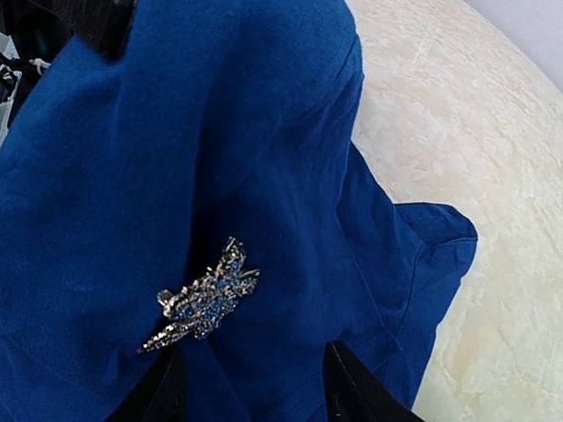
sideways offset of the garment at [172, 148] from fingertips: left: 0.6 inches
the garment at [172, 148] depth: 2.3 inches
